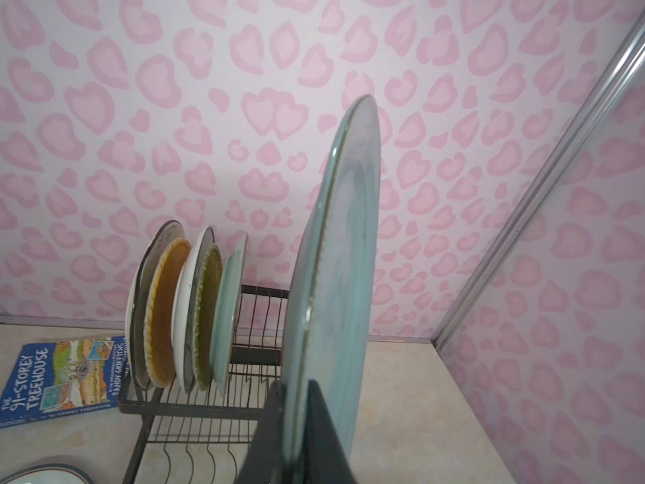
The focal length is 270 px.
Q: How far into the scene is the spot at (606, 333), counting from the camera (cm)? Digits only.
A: 55.8
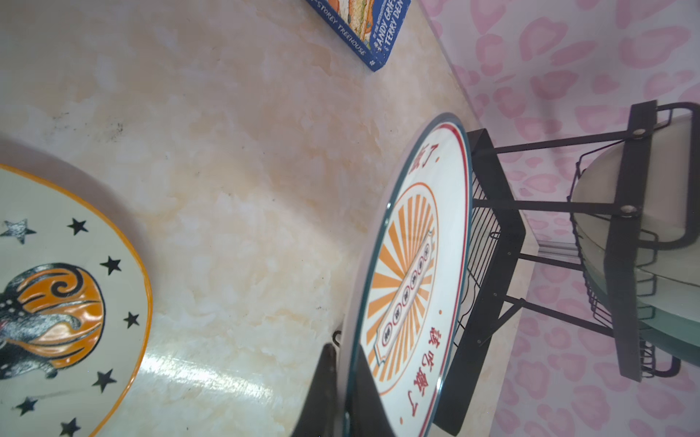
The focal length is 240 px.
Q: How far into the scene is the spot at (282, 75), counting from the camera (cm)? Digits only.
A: 27.9
